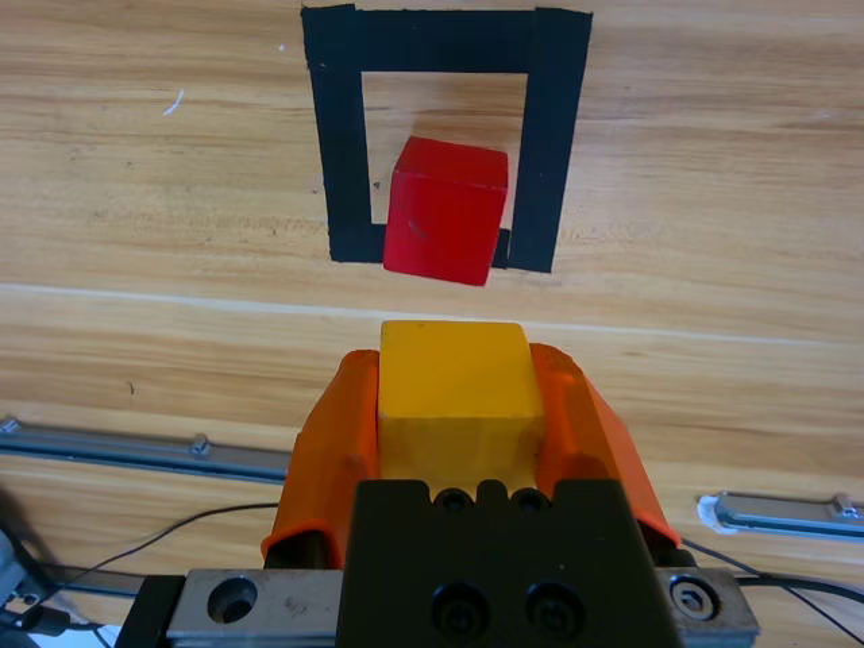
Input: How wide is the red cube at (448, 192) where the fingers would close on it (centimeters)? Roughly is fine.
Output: 4 cm
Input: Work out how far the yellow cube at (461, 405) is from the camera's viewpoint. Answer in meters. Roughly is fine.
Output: 0.12 m
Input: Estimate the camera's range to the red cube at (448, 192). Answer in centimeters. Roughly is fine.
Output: 18 cm
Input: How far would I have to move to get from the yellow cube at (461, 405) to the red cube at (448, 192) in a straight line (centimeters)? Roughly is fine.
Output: 9 cm
